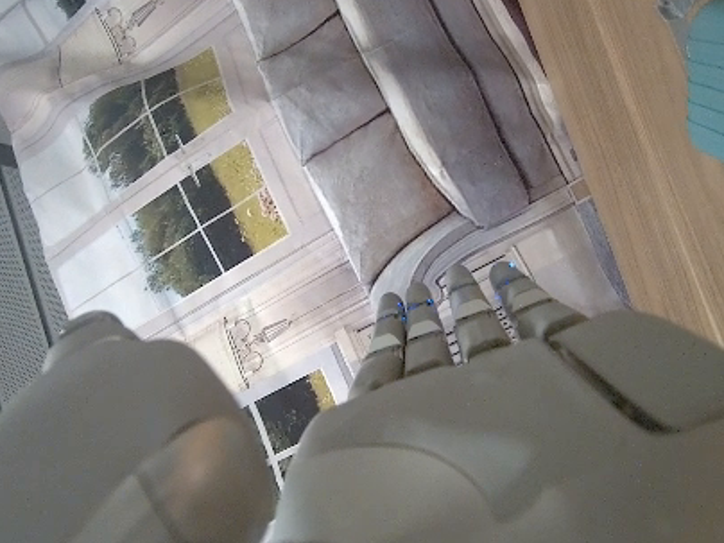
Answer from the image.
Is the surface at 40,251 nearer the camera than the surface at 77,183 is?
Answer:
No.
Is the surface at 706,319 nearer the camera than the surface at 534,2 is?
Answer:
Yes.
Is the surface at 348,232 nearer the camera than the surface at 68,257 is?
Answer:
Yes.
What's the spatial distance between the surface at 534,2 and the surface at 40,251?
Answer:
1689 millimetres.
Looking at this photo, what's the depth of the surface at 364,255?
Answer:
601 millimetres.
